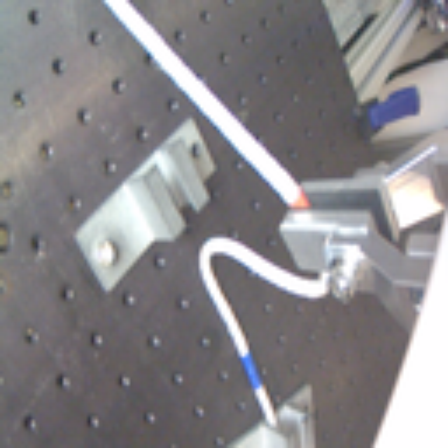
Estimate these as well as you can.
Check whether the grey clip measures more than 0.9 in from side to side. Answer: yes
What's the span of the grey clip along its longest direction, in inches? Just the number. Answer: 3.5
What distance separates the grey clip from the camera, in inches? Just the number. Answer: 7.7
